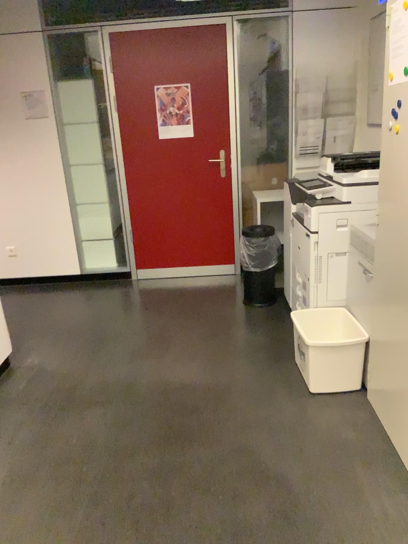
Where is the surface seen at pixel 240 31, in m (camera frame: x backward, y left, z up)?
(-3.67, -0.30, 1.89)

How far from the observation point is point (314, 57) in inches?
145

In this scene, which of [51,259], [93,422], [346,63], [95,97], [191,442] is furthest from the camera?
[51,259]

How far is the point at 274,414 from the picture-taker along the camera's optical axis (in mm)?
2242

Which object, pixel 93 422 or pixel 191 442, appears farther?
pixel 93 422

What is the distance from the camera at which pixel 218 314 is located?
3.43 m

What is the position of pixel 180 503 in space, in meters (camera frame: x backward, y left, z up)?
(-1.75, 0.09, -0.92)

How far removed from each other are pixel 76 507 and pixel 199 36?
11.1ft

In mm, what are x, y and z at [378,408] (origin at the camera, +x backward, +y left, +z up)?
(-2156, -831, -673)

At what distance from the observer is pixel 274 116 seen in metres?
3.96

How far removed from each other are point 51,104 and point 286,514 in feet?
11.5

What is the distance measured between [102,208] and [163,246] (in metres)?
0.68

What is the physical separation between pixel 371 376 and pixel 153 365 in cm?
126

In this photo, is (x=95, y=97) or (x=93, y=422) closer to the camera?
(x=93, y=422)

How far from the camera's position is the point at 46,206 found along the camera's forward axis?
162 inches

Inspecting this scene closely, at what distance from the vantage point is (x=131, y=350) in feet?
9.75

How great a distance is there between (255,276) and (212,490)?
195cm

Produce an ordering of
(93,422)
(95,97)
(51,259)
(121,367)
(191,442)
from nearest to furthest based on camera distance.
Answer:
(191,442)
(93,422)
(121,367)
(95,97)
(51,259)

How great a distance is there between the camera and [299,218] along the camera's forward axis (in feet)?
8.85

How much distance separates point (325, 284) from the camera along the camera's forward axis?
8.88ft

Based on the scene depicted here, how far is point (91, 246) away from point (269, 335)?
2.10 m

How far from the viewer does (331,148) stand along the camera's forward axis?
3.81 meters

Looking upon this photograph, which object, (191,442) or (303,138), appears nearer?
(191,442)
